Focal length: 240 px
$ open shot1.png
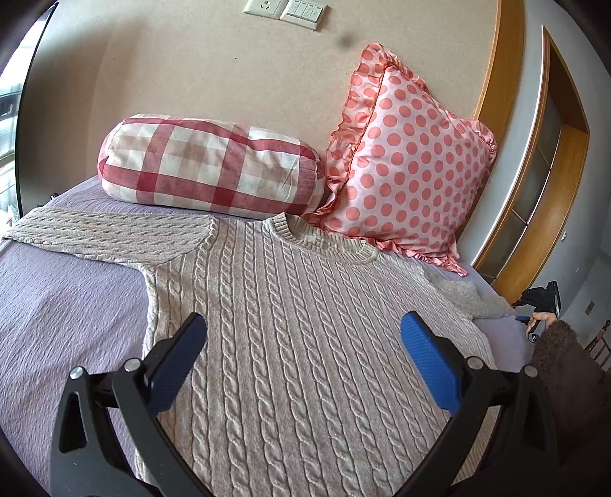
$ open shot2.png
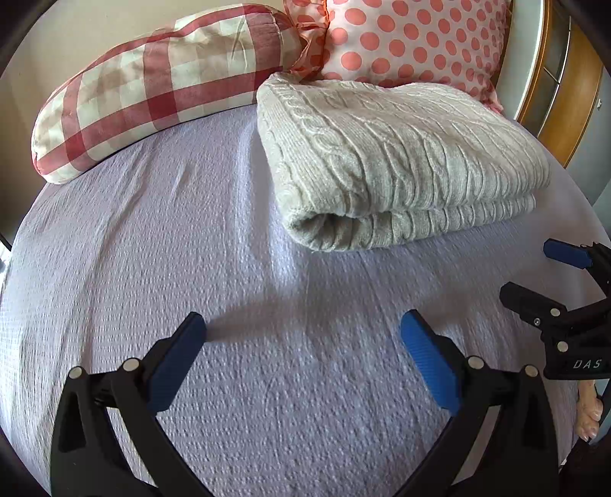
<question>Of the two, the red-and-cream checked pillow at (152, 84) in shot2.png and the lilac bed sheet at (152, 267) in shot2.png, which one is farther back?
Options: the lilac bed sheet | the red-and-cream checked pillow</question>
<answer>the red-and-cream checked pillow</answer>
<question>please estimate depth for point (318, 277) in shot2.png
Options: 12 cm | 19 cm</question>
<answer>12 cm</answer>
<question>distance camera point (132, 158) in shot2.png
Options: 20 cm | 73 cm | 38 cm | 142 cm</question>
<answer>20 cm</answer>
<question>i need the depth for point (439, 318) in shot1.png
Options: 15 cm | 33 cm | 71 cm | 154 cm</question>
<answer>33 cm</answer>
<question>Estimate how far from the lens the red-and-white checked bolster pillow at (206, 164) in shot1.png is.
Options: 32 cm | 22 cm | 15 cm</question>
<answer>32 cm</answer>
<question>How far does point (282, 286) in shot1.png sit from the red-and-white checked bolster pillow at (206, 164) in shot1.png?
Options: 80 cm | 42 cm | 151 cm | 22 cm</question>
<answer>22 cm</answer>
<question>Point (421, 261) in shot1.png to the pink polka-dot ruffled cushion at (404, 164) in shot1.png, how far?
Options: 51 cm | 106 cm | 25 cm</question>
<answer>25 cm</answer>
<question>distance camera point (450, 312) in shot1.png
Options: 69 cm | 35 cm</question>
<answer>35 cm</answer>
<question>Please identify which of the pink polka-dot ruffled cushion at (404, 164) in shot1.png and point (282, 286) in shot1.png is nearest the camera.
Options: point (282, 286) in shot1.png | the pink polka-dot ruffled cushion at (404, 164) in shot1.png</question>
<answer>point (282, 286) in shot1.png</answer>
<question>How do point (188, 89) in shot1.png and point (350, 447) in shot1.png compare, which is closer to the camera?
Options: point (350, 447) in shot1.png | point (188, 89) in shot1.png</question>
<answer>point (350, 447) in shot1.png</answer>
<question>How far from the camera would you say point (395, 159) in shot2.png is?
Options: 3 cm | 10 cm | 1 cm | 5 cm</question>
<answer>10 cm</answer>
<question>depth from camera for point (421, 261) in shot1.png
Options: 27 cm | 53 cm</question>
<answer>53 cm</answer>
